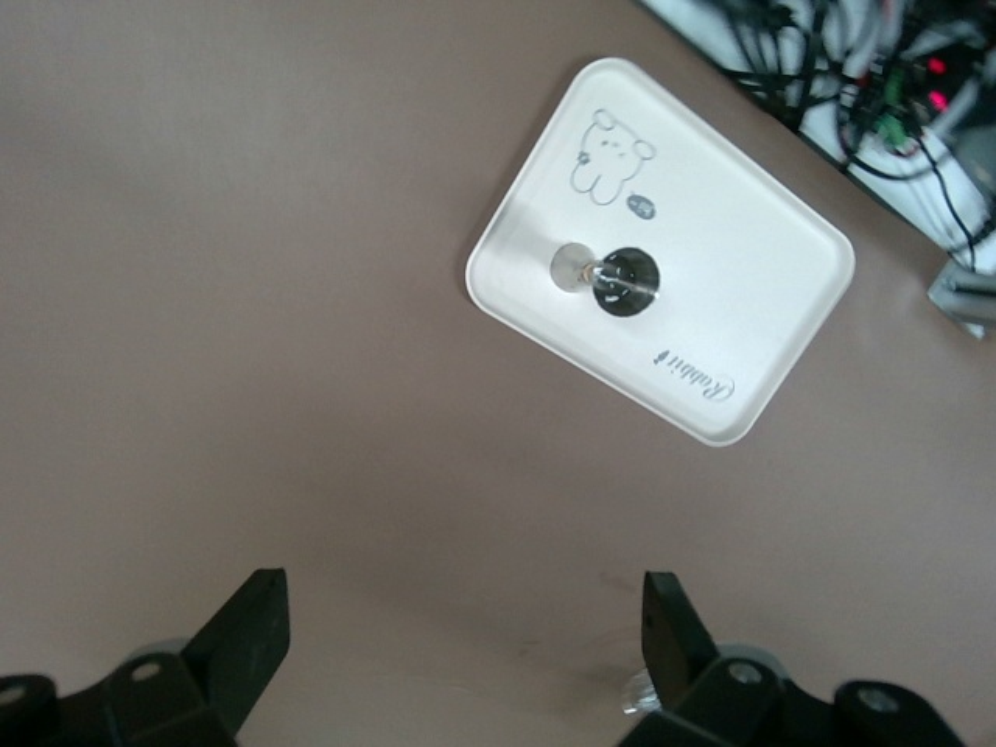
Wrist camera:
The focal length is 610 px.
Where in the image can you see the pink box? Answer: This image doesn't seem to have a pink box in it.
